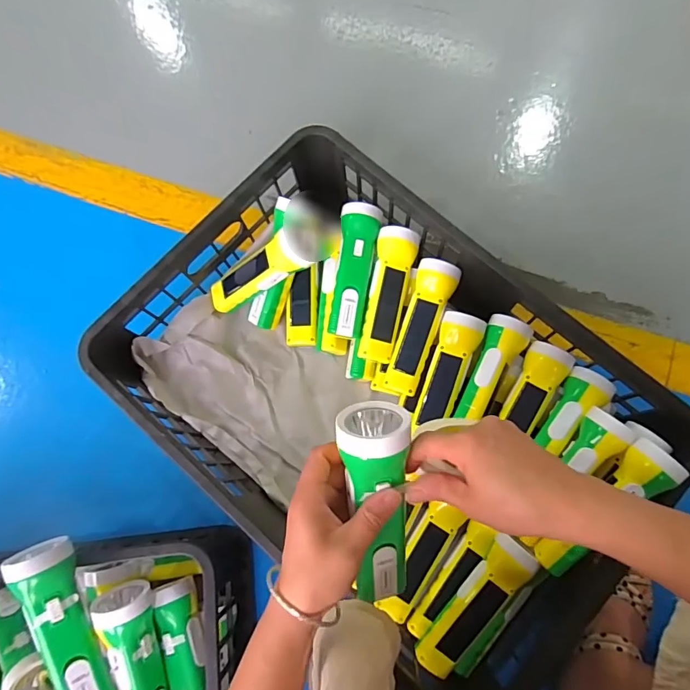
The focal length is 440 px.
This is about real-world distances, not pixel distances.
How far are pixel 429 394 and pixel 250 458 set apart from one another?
10.07 inches

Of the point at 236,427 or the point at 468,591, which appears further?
the point at 236,427

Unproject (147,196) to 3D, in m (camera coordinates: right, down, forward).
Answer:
(-0.305, -0.228, 0.723)

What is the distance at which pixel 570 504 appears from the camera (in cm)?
24.2

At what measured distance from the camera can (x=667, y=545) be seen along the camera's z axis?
8.72 inches

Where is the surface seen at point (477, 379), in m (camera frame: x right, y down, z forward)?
(0.157, 0.042, 0.512)

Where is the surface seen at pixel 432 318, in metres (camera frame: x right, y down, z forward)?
(0.109, -0.032, 0.541)

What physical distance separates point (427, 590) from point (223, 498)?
0.858ft

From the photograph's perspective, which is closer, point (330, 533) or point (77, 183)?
point (330, 533)

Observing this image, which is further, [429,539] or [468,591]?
[429,539]

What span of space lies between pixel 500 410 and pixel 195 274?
41.8 centimetres

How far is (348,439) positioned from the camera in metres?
0.307

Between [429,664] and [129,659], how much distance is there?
0.304m

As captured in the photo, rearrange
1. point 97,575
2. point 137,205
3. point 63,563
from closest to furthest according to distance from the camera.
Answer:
point 63,563, point 97,575, point 137,205

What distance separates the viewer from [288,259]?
20.73 inches

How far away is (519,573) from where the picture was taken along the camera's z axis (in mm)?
438

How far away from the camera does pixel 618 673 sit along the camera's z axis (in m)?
0.411

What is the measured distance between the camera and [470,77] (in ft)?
2.469

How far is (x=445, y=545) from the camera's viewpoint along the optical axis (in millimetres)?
509

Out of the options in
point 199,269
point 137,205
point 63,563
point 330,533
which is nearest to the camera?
point 330,533

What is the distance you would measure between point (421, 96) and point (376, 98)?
0.250 feet

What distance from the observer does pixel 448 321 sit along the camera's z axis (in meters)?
0.536

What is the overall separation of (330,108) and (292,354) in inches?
17.80
